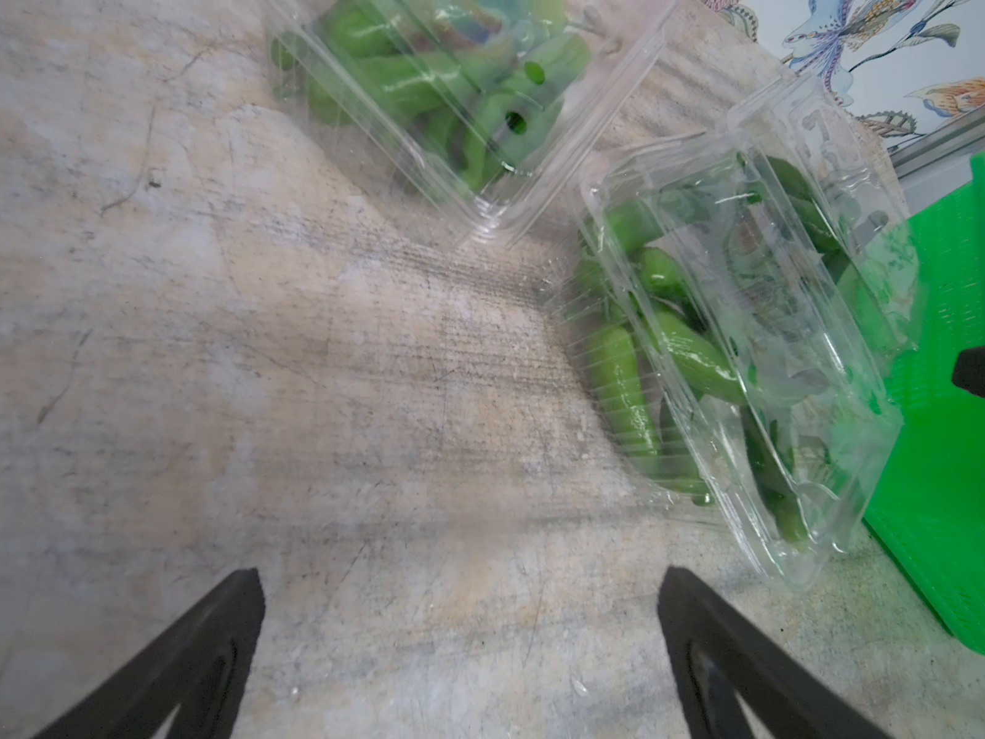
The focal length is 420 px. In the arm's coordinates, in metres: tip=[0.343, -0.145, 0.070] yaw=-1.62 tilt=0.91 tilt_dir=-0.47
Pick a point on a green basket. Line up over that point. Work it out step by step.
Green basket: pixel (955, 501)
Going straight down, the gripper lands at: (385, 567)
Gap right in the picture ≈ 0.310 m
Gap up in the picture ≈ 0.019 m
Picture right, in the arm's axes = (cos(yaw), sin(yaw)) = (cos(-1.62), sin(-1.62)) = (-0.049, -0.999)
Picture up, in the arm's axes = (-sin(yaw), cos(yaw)) = (0.999, -0.049)
Move = gap right × picture right + gap up × picture up = 0.310 × (-0.049, -0.999) + 0.019 × (0.999, -0.049) = (0.004, -0.311) m
Goal = tip + move = (0.343, -0.145) + (0.004, -0.311) = (0.347, -0.456) m
Length of the move = √(0.004² + (-0.311)²) = 0.311 m
Lined up before moving (within 0.02 m)? 0.311 ≥ 0.02, so no
